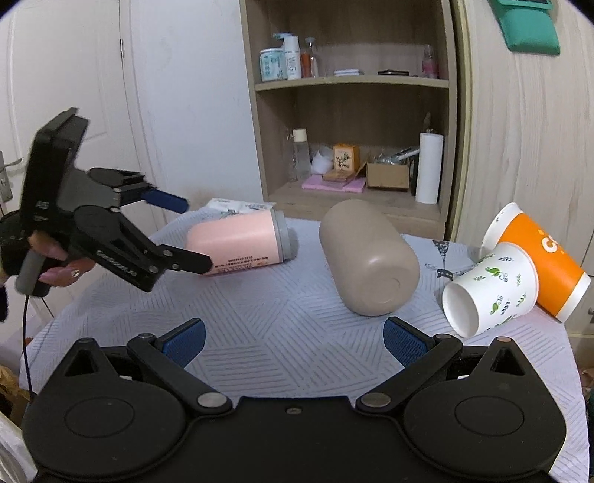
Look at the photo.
[INFO] the pale blue patterned cloth @ (260, 320) / the beige cup @ (368, 260) distance: 11 centimetres
[INFO] the beige cup @ (368, 260) range from camera: 21 centimetres
[INFO] camera range to the white leaf-print paper cup @ (490, 286): 18 centimetres
[INFO] the pale blue patterned cloth @ (260, 320) z distance from camera: 25 centimetres
[INFO] viewer distance to the spot at (382, 356): 20 centimetres
[INFO] closest to lens, the spot at (143, 239) or the spot at (328, 327): The spot at (143, 239)
[INFO] the spot at (128, 165) camera depth: 114 centimetres
[INFO] d(the white leaf-print paper cup @ (490, 286), the spot at (143, 239)): 28 centimetres
